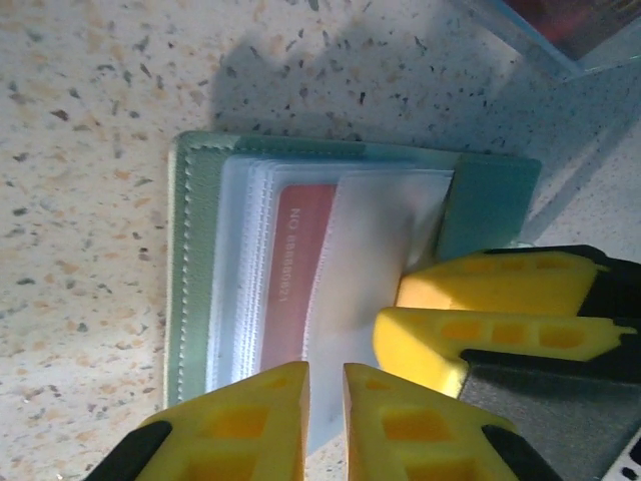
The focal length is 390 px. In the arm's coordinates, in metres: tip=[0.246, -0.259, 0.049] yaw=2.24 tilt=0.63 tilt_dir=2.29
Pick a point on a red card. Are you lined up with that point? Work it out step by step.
Red card: at (291, 272)
Where the gripper would land if it went straight down: (275, 329)
Gap right in the picture: about 0.006 m
Gap up in the picture: about 0.017 m
Picture right, in the arm's axes = (cos(yaw), sin(yaw)) = (cos(2.24), sin(2.24)) = (-0.620, 0.784)
Picture up, in the arm's axes = (-sin(yaw), cos(yaw)) = (-0.784, -0.620)
Move = gap right * picture right + gap up * picture up = 0.006 * (-0.620, 0.784) + 0.017 * (-0.784, -0.620) = (-0.017, -0.006) m
Goal = tip + move = (0.246, -0.259) + (-0.017, -0.006) = (0.229, -0.265) m
Length of the move = sqrt((-0.017)^2 + (-0.006)^2) = 0.018 m
Lined up (within 0.02 m)? 0.018 < 0.02, so yes
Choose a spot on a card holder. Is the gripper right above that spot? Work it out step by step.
Card holder: at (188, 261)
Where the gripper would land if it went straight down: (275, 329)
Gap right in the picture: about -0.019 m
Gap up in the picture: about 0.026 m
Picture right, in the arm's axes = (cos(yaw), sin(yaw)) = (cos(2.24), sin(2.24)) = (-0.620, 0.784)
Picture up, in the arm's axes = (-sin(yaw), cos(yaw)) = (-0.784, -0.620)
Move = gap right * picture right + gap up * picture up = -0.019 * (-0.620, 0.784) + 0.026 * (-0.784, -0.620) = (-0.009, -0.031) m
Goal = tip + move = (0.246, -0.259) + (-0.009, -0.031) = (0.237, -0.290) m
Length of the move = sqrt((-0.009)^2 + (-0.031)^2) = 0.032 m
Lined up (within 0.02 m)? 0.032 >= 0.02, so no
